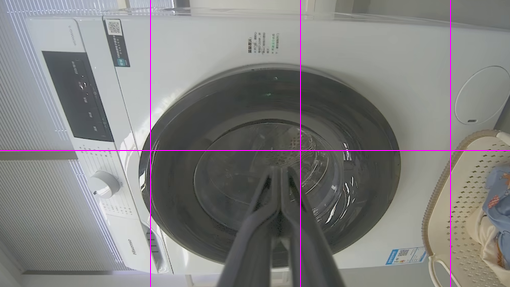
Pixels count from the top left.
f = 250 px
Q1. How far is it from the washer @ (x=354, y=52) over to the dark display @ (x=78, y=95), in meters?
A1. 0.434

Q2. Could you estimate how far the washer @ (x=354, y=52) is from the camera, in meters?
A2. 0.375

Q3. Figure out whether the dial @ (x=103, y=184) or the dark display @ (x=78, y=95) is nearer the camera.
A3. dark display

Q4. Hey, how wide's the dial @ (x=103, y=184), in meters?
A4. 0.049

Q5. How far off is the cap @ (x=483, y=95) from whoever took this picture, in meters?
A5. 0.426

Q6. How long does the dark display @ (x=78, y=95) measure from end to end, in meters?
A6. 0.146

